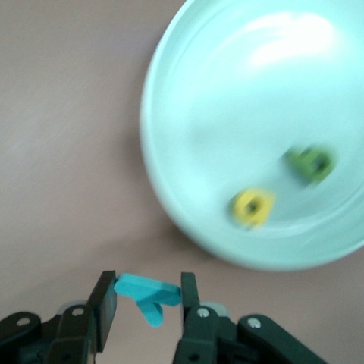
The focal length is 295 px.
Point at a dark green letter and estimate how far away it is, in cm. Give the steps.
Location: (311, 163)
Opposite edges: (297, 173), (321, 149)
Size in the image = sqrt((321 - 297)^2 + (173 - 149)^2) = 34 px
True size ≈ 2.3 cm
Distance = focal length * true size / size in the image = 295 * 2.3 / 34 = 20.0 cm
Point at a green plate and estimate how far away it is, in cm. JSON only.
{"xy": [243, 91], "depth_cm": 19.8}
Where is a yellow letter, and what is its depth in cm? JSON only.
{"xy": [252, 206], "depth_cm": 21.2}
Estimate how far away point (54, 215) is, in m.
0.209
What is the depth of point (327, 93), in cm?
20.3
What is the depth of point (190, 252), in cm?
22.2
